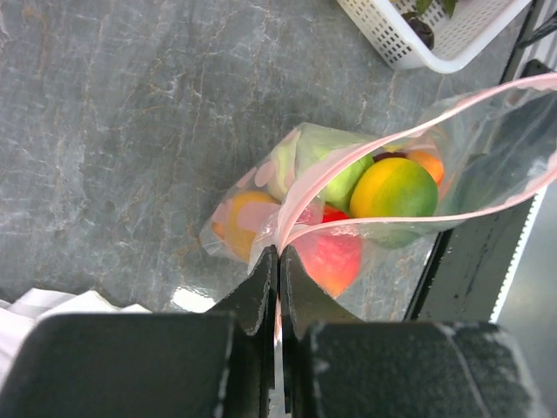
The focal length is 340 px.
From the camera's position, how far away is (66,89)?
0.372 meters

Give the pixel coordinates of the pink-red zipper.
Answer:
[348,158]

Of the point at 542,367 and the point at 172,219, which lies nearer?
the point at 172,219

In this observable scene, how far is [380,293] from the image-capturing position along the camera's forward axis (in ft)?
1.515

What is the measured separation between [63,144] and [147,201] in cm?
10.7

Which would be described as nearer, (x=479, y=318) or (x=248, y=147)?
(x=248, y=147)

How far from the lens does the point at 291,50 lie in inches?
17.11

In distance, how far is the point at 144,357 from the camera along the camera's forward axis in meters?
0.031

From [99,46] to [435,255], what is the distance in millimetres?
503

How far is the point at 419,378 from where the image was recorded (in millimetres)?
30

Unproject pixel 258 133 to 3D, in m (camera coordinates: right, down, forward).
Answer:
(-0.030, -0.095, 0.423)

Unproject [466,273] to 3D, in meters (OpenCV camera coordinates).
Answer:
(0.267, 0.093, 0.493)

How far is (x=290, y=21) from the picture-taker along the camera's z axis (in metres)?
0.434

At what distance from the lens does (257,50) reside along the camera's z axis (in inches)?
16.68

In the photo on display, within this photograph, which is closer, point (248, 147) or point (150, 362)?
point (150, 362)

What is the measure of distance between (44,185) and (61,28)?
173 millimetres

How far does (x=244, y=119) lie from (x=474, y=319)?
43.2 centimetres

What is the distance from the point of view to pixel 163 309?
394 mm
